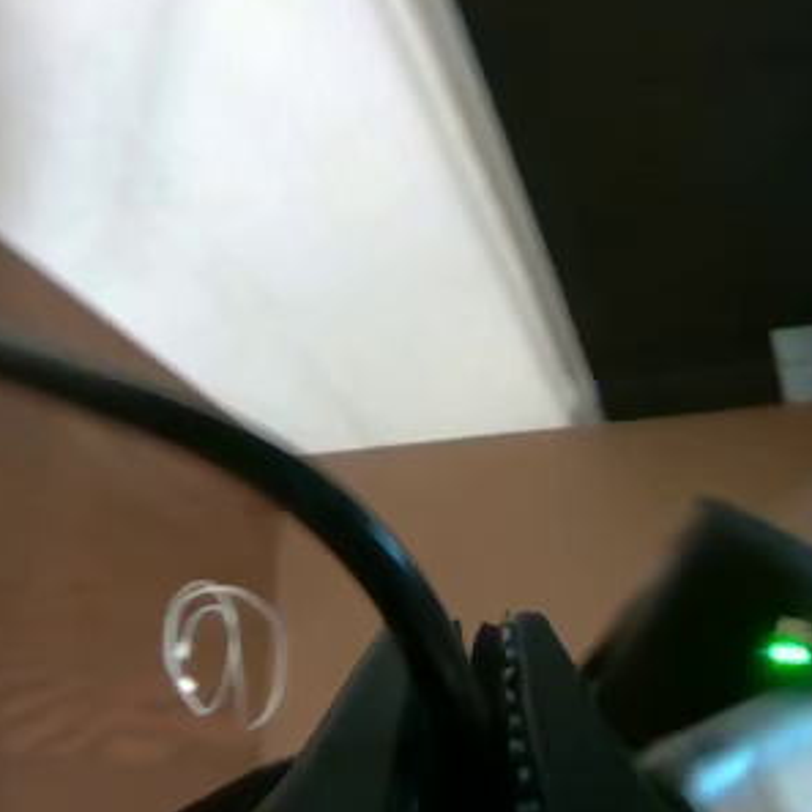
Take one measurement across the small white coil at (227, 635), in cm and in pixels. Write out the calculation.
Physical span ≈ 12.4 cm
Edge pixels: (212, 713), (237, 589)
Apparent span = √((237 − 212)² + (713 − 589)²) = 126 px
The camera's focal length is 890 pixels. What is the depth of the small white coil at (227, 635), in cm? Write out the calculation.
Distance from the camera = focal length × physical span / apparent span = 890 × 12.4 / 126 = 87.6 cm
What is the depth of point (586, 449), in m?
1.016
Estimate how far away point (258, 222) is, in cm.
66.9
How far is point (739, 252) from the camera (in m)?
0.851
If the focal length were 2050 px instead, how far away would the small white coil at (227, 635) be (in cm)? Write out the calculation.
Distance from the camera = focal length × physical span / apparent span = 2050 × 12.4 / 126 = 201.7 cm
